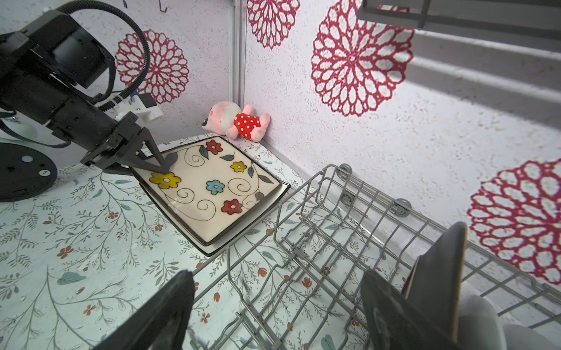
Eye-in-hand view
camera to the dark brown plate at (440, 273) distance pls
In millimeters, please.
137 millimeters

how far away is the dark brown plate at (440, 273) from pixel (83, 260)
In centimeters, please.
44.5 centimeters

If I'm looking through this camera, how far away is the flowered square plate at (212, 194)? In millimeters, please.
374 millimeters

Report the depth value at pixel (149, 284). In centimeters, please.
28.7 centimeters

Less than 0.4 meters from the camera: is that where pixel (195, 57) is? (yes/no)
no

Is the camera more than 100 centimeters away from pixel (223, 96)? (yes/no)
no

